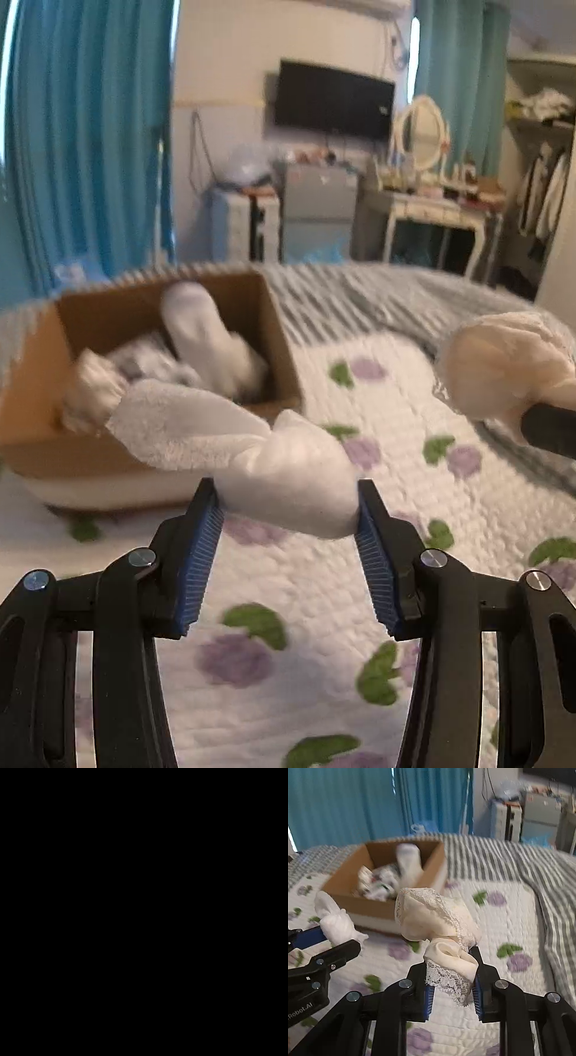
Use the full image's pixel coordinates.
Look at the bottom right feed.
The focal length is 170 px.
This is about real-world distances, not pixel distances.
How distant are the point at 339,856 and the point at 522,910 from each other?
2.165ft

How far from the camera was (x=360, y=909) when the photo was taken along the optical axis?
0.276 m

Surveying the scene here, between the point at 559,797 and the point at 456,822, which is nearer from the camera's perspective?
the point at 559,797

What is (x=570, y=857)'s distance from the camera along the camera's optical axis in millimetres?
426

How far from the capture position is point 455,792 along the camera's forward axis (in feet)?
5.103

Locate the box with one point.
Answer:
(346, 891)

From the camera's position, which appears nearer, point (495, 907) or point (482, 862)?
point (495, 907)

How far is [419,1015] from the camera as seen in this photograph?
6.6 cm

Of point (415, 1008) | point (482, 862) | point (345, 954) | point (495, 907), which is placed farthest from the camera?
point (482, 862)

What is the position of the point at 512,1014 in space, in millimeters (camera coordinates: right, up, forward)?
(30, -40, 53)

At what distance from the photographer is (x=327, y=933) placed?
0.146m

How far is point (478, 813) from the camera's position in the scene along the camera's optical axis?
1629 mm

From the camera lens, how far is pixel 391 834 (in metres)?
1.671

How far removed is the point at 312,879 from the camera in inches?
19.50

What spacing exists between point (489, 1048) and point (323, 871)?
67.7cm

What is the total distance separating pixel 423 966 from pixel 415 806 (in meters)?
2.056

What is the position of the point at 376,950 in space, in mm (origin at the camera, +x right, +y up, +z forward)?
(-104, -72, 309)

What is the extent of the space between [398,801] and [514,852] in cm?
170.8
